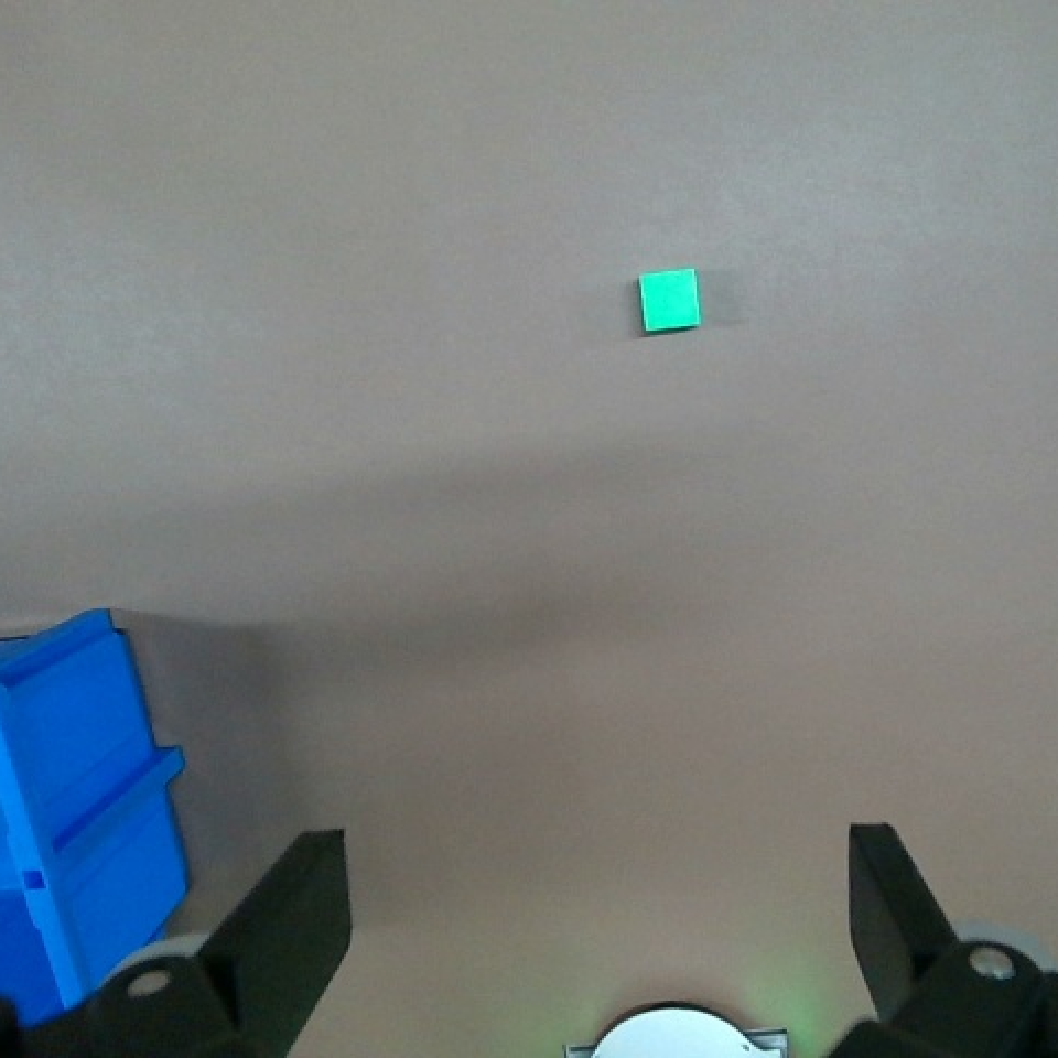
**Looking at the picture, what's the actual width of the green cube?**
The green cube: about 3.4 centimeters.

**Can you estimate how far the empty blue bin seen at (80, 730) is from the green cube seen at (671, 300)?**
Around 48.6 centimeters, point to point.

